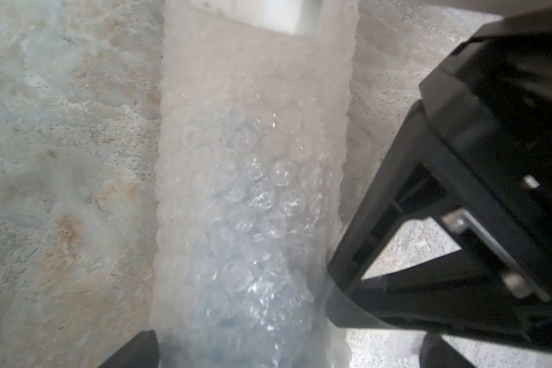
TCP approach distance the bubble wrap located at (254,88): 0.040 m
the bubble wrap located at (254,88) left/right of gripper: left
